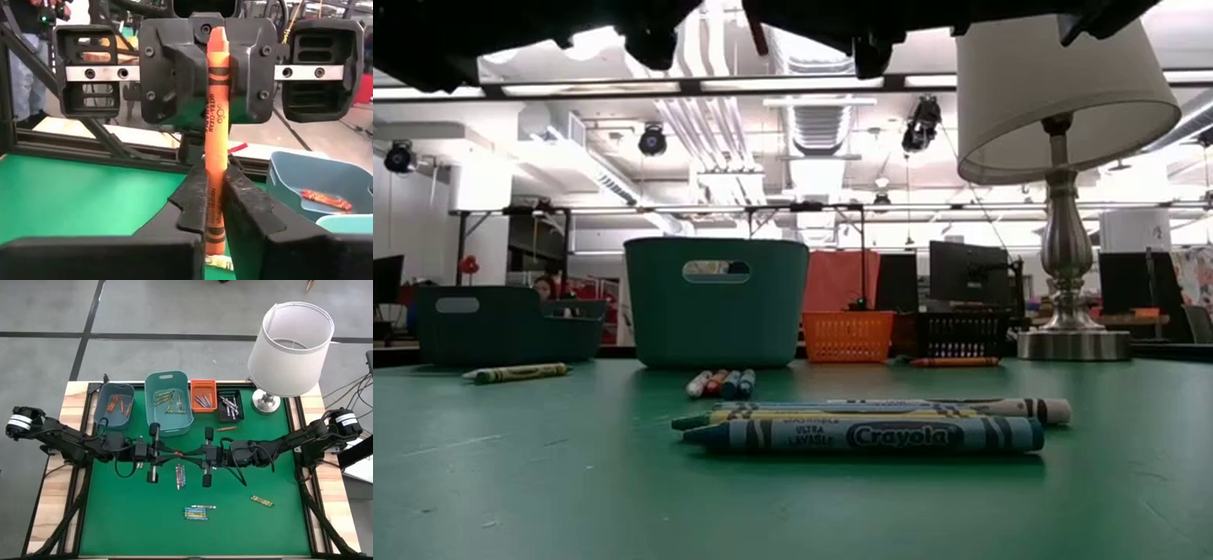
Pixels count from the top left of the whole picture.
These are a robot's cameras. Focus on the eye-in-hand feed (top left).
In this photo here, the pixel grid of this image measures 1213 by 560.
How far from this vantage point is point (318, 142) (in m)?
3.034

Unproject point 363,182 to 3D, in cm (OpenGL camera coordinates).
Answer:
(34.7, -8.4, -51.7)

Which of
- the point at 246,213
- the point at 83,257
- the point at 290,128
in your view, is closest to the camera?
the point at 83,257

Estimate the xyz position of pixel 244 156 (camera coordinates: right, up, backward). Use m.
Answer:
(0.137, -0.037, -0.627)

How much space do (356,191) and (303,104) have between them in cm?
45.1

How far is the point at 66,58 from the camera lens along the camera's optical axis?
16.9cm

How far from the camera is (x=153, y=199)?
47.6 centimetres

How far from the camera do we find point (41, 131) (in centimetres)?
58.1

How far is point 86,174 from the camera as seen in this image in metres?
0.508

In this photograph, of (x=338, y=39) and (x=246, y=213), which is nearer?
(x=246, y=213)

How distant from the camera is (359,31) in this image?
0.154 m

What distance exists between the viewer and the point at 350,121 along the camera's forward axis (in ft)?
12.307

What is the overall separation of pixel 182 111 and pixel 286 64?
0.084m

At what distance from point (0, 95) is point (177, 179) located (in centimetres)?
34.7

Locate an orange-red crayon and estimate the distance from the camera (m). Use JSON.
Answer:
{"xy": [215, 113], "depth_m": 0.097}

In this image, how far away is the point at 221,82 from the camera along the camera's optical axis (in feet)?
0.315

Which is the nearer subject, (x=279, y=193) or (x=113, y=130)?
(x=279, y=193)

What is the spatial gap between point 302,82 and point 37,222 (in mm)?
390
